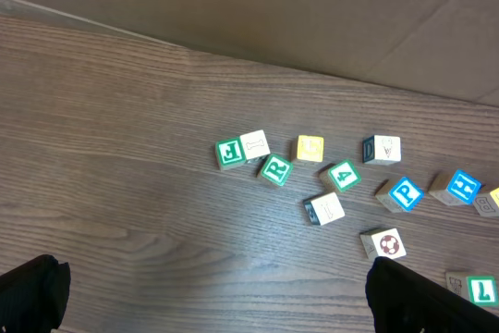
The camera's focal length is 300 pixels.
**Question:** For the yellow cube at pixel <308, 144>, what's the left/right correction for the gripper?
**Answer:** right: 12.0 centimetres

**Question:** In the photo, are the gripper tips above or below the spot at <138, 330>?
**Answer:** above

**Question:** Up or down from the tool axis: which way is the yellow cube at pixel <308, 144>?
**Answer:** down

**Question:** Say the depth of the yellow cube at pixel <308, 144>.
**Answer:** roughly 35.6 centimetres

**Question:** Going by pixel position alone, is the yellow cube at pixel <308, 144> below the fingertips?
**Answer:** no

